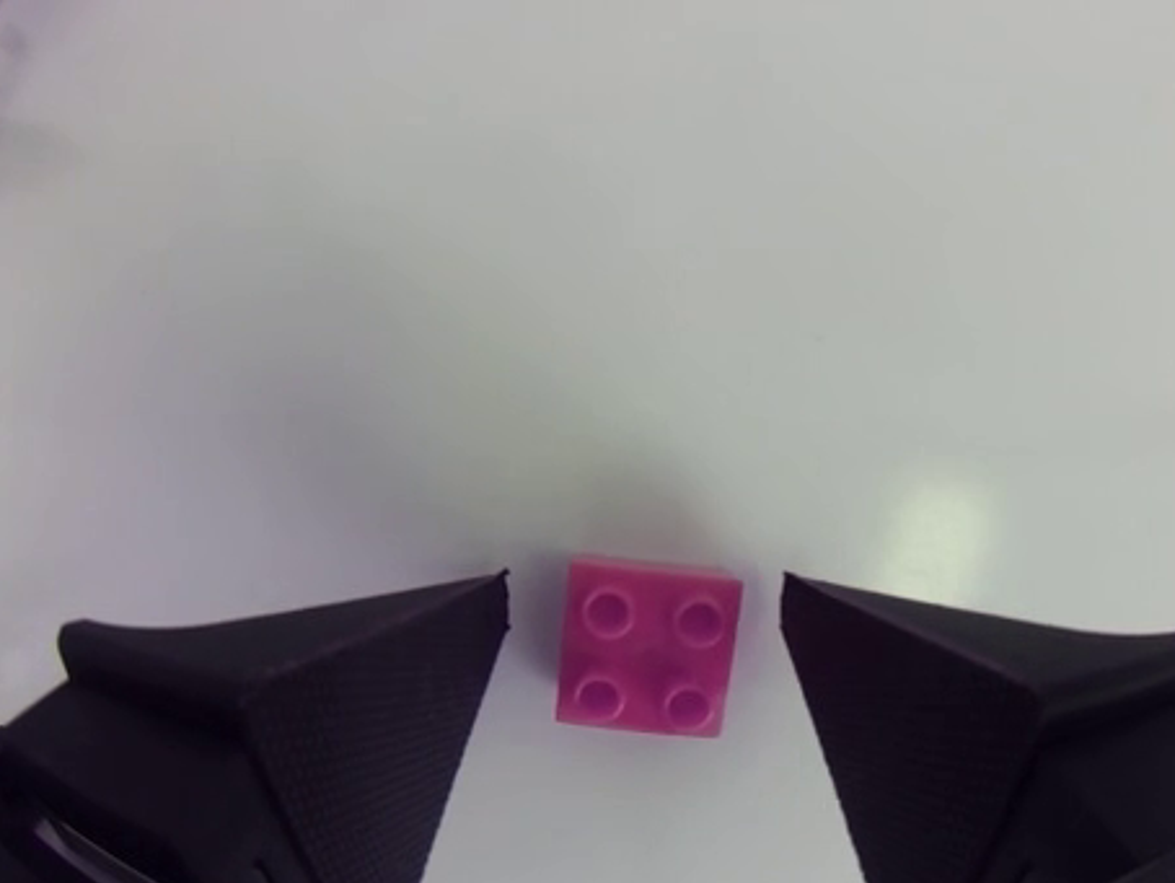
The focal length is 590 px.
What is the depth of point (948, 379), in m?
0.128
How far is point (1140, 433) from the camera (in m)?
0.128
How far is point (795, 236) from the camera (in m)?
0.131
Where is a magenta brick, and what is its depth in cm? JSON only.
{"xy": [650, 633], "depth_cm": 10.1}
